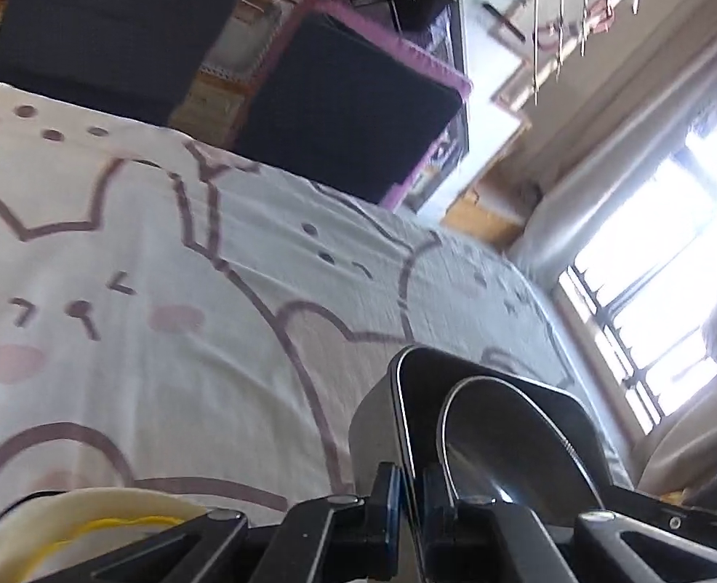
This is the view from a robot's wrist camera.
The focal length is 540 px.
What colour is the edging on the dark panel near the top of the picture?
Pinkish purple
Work out how far the tablecloth @ [89, 255] is from the camera's viewpoint. Answer in inches.
15.9 inches
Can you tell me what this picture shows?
A tilted view from a gripper holding a metal container with a rounded metal piece inside it, over a pale cloth printed with cartoon animals, with a bright barred window on the right.
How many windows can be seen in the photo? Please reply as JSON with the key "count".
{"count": 1}
